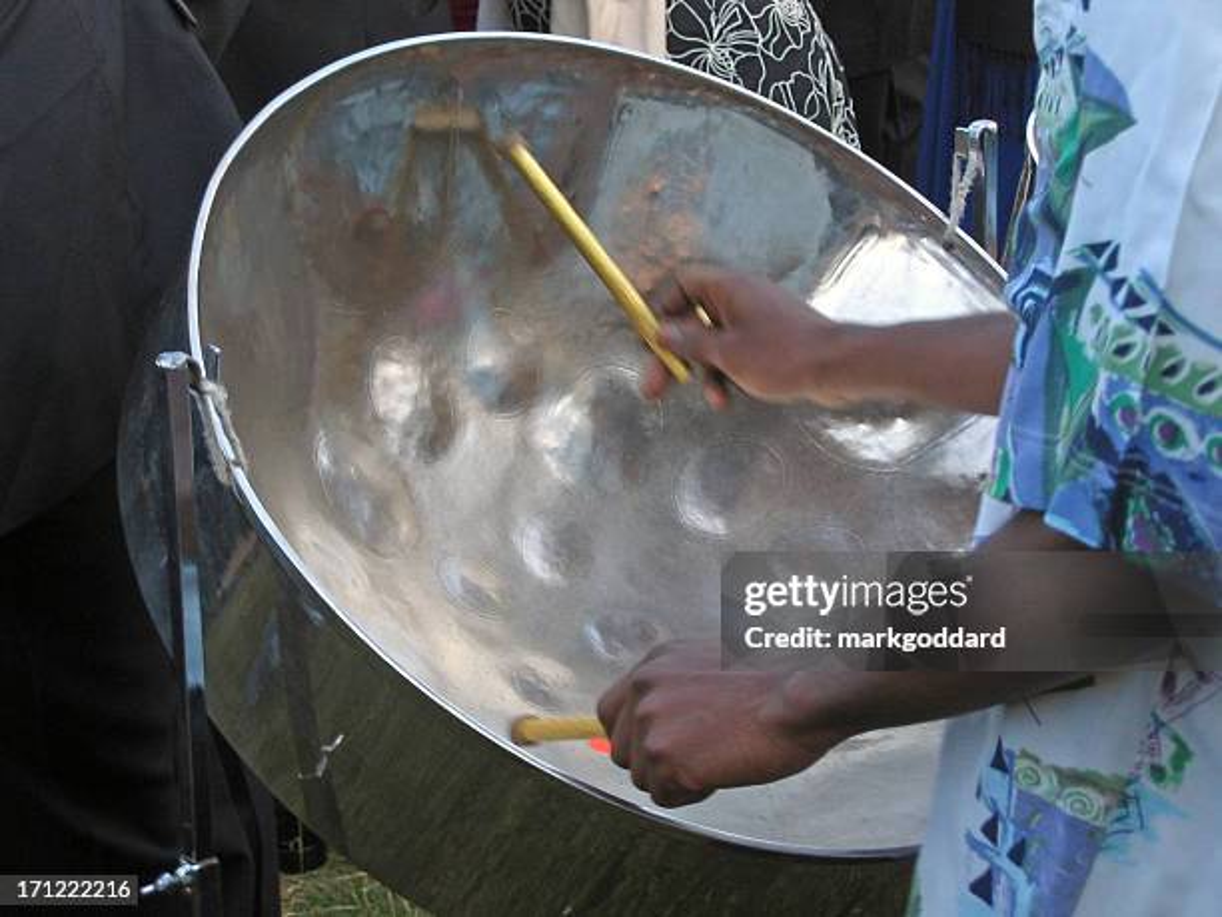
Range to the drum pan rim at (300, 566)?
around 1.7 metres
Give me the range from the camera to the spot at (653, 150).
around 2.2 metres
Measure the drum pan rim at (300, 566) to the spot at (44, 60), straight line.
around 0.5 metres
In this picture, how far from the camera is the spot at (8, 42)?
around 2.0 metres
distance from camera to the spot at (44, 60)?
around 2.0 metres
